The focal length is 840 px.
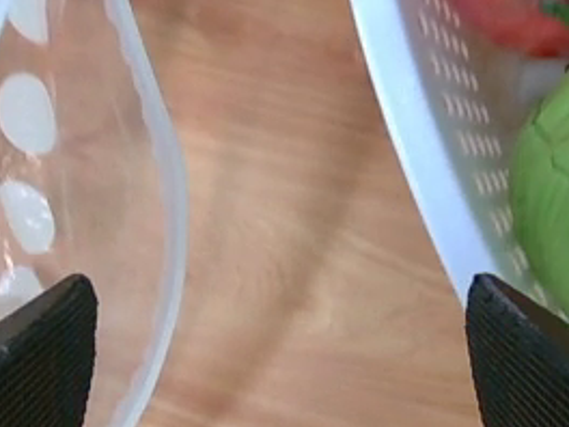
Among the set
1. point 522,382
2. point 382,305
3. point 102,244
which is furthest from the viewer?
point 102,244

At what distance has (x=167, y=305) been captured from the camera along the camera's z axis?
1.041 feet

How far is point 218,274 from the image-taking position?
0.312m

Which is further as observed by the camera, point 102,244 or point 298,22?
point 102,244

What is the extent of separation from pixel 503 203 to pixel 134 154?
149mm

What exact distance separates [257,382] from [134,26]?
14.3 cm

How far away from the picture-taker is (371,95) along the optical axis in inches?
11.71

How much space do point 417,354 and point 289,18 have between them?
0.424ft

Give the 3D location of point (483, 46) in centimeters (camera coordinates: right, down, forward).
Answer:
(6.5, -5.4, 26.8)

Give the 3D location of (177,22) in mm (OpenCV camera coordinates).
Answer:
(-41, -73, 317)

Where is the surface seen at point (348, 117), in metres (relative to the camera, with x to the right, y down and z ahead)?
(0.023, -0.035, 0.300)

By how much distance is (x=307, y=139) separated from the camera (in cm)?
30.4

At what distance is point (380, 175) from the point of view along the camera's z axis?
29.6cm

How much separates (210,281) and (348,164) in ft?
0.221

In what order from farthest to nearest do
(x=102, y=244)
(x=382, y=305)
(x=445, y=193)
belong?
(x=102, y=244) → (x=382, y=305) → (x=445, y=193)

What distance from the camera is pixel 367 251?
0.297 meters

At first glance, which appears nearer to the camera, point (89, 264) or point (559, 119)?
point (559, 119)

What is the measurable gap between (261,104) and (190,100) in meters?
0.028

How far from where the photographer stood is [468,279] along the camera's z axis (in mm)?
203

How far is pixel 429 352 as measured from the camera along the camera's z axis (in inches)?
11.47

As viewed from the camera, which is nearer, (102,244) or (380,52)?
(380,52)

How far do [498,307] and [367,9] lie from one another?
10.3 centimetres

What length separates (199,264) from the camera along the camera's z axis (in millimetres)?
314
